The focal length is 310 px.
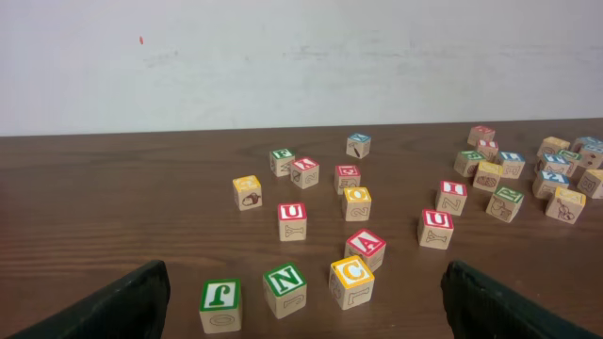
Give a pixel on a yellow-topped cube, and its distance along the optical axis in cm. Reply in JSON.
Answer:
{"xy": [357, 197], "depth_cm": 36.5}

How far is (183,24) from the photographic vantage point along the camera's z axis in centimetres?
51.2

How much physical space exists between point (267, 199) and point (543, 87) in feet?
2.106

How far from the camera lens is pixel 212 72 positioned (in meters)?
0.555

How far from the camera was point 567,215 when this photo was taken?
0.374 meters

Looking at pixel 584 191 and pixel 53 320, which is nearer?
pixel 53 320

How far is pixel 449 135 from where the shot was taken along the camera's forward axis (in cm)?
60.0

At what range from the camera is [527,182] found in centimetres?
45.5

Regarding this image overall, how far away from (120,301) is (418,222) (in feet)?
1.168

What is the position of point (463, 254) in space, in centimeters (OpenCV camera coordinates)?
(17.4, 9.2, 33.1)

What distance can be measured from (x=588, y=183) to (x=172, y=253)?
554 millimetres

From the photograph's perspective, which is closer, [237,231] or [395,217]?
[237,231]

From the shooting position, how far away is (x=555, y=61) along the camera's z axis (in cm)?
61.9

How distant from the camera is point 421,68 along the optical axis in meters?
0.594

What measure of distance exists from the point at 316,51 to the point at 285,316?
452 mm

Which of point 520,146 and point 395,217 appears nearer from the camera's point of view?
point 395,217

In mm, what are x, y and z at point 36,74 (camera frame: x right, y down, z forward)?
(-464, -166, 526)

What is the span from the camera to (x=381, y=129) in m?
0.618
